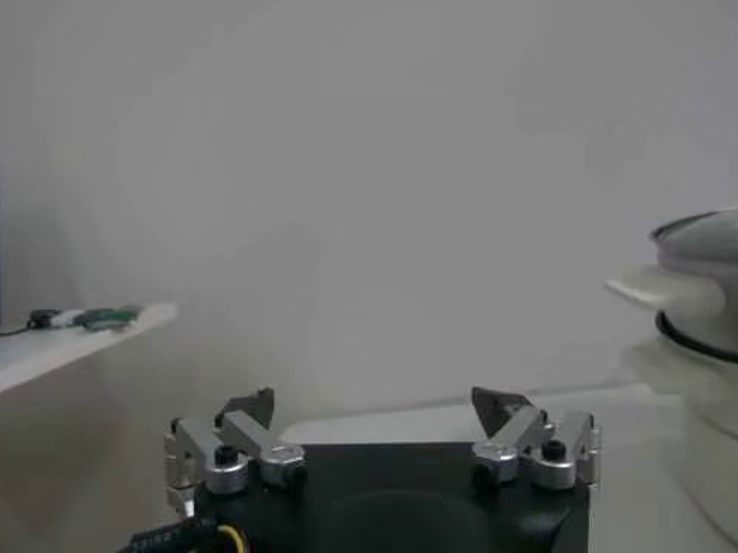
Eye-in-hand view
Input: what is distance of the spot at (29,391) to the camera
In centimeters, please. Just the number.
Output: 81.1
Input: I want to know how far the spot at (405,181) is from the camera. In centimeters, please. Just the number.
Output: 65.7
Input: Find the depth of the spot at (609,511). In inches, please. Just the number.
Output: 16.2
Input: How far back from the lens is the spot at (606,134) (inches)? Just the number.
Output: 24.1
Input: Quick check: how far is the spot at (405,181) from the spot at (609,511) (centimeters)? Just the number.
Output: 43.1
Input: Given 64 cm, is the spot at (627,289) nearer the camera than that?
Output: yes
